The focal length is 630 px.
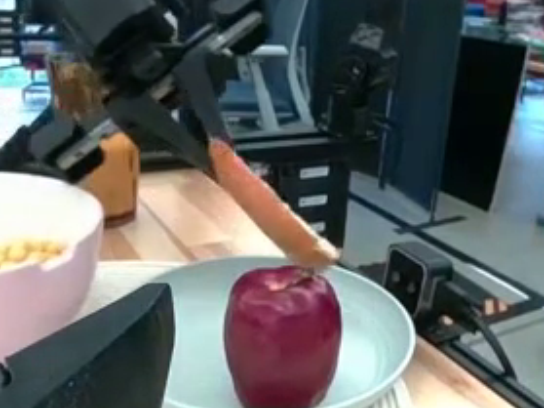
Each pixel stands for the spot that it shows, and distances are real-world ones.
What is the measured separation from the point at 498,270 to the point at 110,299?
254.4 cm

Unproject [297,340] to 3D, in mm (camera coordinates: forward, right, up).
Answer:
(327, 14, -71)

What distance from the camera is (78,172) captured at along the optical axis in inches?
17.50

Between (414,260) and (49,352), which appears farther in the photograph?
(414,260)

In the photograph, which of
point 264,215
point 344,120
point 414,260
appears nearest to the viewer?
point 264,215

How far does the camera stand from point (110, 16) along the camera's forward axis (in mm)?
381

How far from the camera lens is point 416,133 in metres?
3.40

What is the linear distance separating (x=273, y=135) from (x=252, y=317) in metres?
0.62

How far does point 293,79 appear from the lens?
338.8 cm

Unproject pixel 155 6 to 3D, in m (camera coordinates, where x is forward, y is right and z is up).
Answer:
(0.391, -0.071, 0.120)

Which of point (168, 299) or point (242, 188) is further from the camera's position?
point (242, 188)

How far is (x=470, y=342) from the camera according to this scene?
1.513 feet

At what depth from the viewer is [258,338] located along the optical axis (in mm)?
328

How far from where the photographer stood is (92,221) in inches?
16.27

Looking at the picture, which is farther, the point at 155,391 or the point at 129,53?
the point at 129,53

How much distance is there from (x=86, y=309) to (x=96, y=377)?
42.1 centimetres

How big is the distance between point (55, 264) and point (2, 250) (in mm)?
125

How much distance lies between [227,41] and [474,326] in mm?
263

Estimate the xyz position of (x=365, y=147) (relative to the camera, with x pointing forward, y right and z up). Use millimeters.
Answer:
(969, 146, 87)

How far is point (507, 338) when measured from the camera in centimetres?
219.2

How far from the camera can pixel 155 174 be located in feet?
2.65

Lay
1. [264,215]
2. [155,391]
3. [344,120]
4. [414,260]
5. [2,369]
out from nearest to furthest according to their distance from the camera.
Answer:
[2,369], [155,391], [264,215], [414,260], [344,120]

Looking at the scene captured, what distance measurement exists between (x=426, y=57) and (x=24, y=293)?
318.1 centimetres
